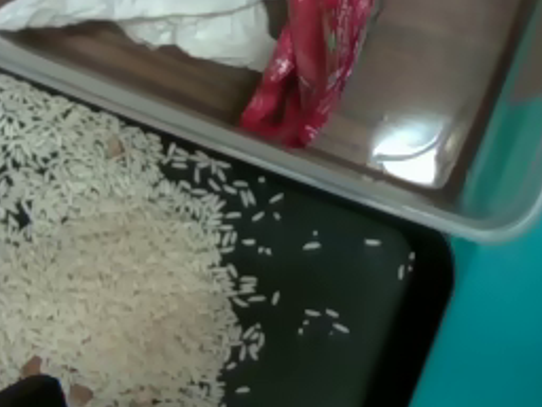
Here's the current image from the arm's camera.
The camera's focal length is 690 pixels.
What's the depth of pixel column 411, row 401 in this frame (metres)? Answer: 0.299 meters
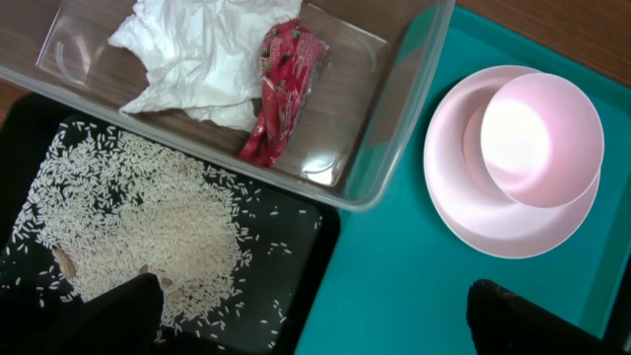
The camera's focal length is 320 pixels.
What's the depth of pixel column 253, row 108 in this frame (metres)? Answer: 0.289 meters
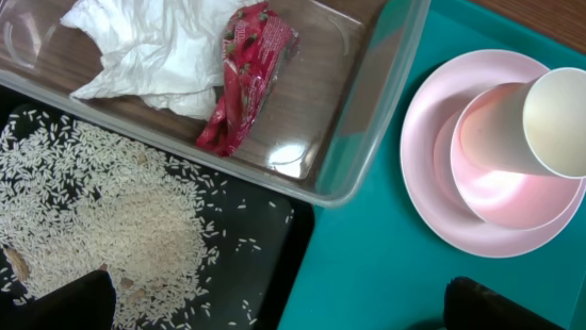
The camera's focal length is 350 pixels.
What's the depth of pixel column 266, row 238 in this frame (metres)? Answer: 0.301 meters
